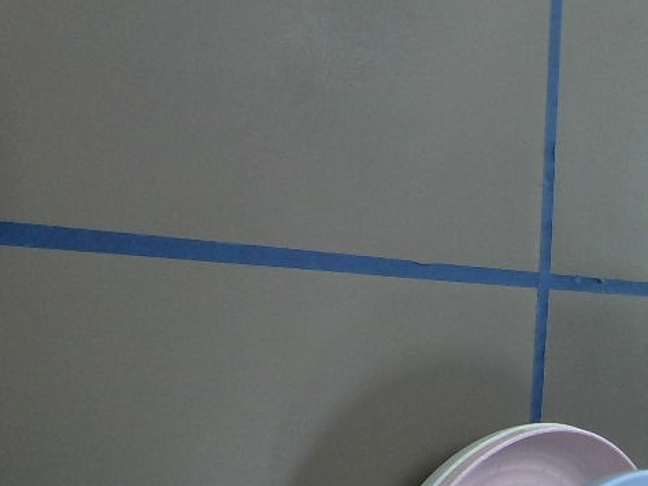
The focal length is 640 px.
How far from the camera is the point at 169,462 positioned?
11.44 inches

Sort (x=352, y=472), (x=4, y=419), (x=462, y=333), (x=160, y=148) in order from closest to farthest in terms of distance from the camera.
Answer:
(x=4, y=419) → (x=160, y=148) → (x=352, y=472) → (x=462, y=333)

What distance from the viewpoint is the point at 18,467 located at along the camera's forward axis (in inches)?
10.27

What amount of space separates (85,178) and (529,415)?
0.965 feet

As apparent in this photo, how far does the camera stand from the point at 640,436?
446mm

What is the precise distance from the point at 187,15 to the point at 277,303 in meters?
0.14

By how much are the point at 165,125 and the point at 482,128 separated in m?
0.19

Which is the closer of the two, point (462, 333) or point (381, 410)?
point (381, 410)

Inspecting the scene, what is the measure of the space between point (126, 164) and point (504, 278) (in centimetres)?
23.2

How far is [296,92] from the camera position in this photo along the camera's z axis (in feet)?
1.08

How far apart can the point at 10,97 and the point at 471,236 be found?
0.25m

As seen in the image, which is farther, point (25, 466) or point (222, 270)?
point (222, 270)

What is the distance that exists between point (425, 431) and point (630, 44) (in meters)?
0.30

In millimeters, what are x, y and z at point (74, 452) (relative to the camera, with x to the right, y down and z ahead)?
(-108, 91, 271)

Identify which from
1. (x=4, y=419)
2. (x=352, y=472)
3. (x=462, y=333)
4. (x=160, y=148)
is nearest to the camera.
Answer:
(x=4, y=419)

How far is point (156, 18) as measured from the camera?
0.30m

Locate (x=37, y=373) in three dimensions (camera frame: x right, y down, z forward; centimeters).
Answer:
(-12.1, 5.5, 26.6)

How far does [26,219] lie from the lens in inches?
10.49

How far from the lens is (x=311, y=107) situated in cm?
33.3

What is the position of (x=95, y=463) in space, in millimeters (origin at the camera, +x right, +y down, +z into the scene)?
(-101, 97, 275)

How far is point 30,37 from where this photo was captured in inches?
10.66

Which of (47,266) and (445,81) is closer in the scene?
(47,266)

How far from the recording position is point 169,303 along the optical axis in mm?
293
